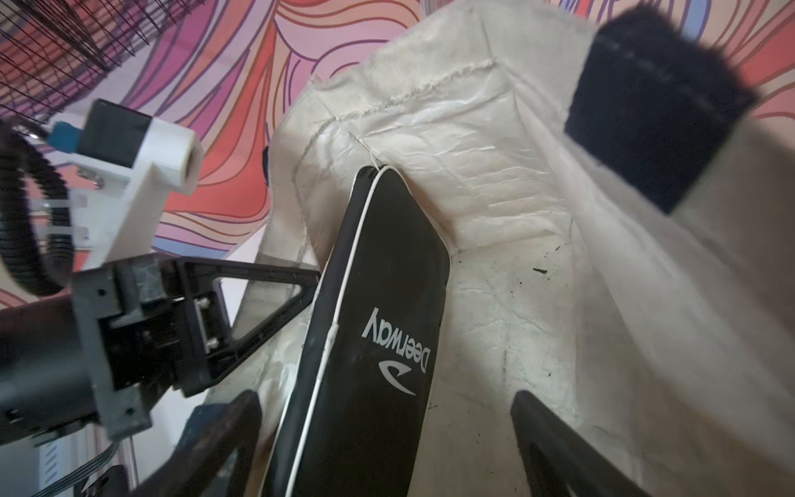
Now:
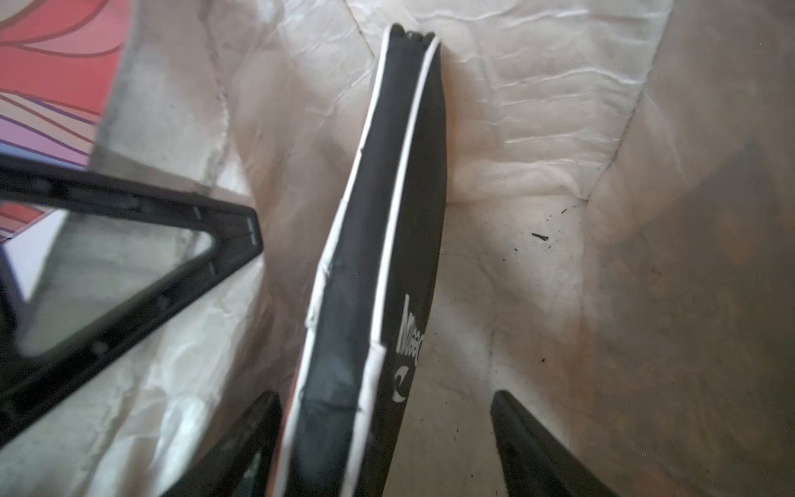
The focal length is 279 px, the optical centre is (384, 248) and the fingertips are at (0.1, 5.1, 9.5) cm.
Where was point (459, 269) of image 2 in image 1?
[475, 301]
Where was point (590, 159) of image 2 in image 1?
[557, 210]
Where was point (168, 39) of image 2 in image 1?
[282, 204]
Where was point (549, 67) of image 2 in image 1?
[490, 169]
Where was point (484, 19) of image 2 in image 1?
[440, 154]
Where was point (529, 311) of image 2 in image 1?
[535, 332]
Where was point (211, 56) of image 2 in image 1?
[298, 200]
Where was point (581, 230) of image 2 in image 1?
[572, 263]
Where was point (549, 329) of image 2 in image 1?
[553, 347]
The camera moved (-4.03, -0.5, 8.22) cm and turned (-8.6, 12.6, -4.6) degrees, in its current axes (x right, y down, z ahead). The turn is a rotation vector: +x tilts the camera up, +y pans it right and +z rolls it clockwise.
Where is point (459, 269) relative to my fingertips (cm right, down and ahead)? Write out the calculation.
Match in image 1: (475, 301)
Lens distortion: small
Without the rotation = (475, 301) rotated by (8.6, -12.6, 4.6) degrees = (407, 261)
Disparity in x = 407 - 459 = -52 px
Pixels from centre = 407 - 384 = 23 px
Depth = (focal length * move right - pixels from centre * move ahead) / disparity = (279 * (-4.03) - 23 * 8.22) / (-52) = (-1124.37 - 189.06) / (-52) = -1313.43 / (-52) = 25.3 cm
Right of the camera = (x - centre x) * depth / focal length = (459 - 384) * 25.3 / 279 = 6.8 cm
Down from the camera = (y - centre y) * depth / focal length = (269 - 248) * 25.3 / 279 = 1.9 cm
Offset = (right, down, depth) - fingertips = (6.8, 1.9, 25.3) - (0.1, 5.1, 9.5) = (6.7, -3.2, 15.8) cm
Is that point where the fingertips would close? no
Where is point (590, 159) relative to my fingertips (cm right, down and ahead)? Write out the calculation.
Match in image 1: (557, 210)
Lens distortion: small
Without the rotation = (557, 210) rotated by (8.6, -12.6, 4.6) degrees = (488, 183)
Disparity in x = 488 - 590 = -102 px
Pixels from centre = 488 - 384 = 104 px
Depth = (focal length * move right - pixels from centre * move ahead) / disparity = (279 * (-4.03) - 104 * 8.22) / (-102) = (-1124.37 - 854.88) / (-102) = -1979.25 / (-102) = 19.4 cm
Right of the camera: about 14.4 cm
Down from the camera: about -5.8 cm
Offset = (right, down, depth) - fingertips = (14.4, -5.8, 19.4) - (0.1, 5.1, 9.5) = (14.3, -10.9, 9.9) cm
Is that point where the fingertips would close? no
